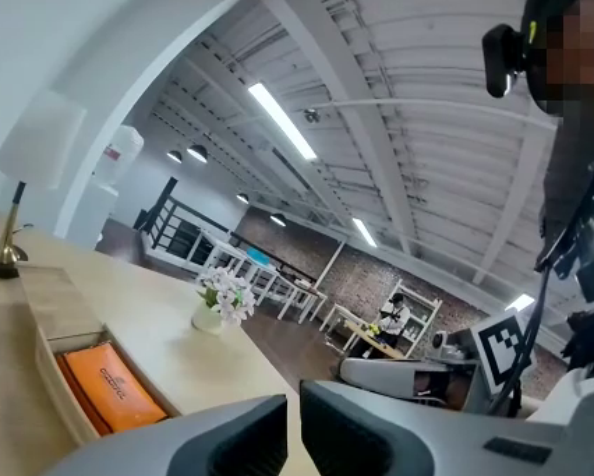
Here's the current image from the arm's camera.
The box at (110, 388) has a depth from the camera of 0.5 feet.
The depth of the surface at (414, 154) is 8.3 feet.
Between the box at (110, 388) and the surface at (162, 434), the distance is 0.8 feet.
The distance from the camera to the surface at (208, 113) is 14.0 feet.
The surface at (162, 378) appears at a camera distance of 1.0 feet.
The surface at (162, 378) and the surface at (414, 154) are 10.4 feet apart.
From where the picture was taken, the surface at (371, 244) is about 16.7 feet away.
